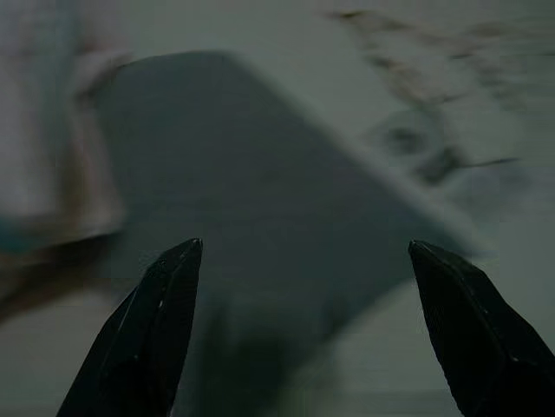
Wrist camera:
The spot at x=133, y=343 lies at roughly 3 inches from the camera.
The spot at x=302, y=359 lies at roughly 10 inches from the camera.
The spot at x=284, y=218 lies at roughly 11 inches from the camera.
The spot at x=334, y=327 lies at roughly 10 inches from the camera.
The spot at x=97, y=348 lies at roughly 3 inches from the camera.
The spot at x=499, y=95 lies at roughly 23 inches from the camera.
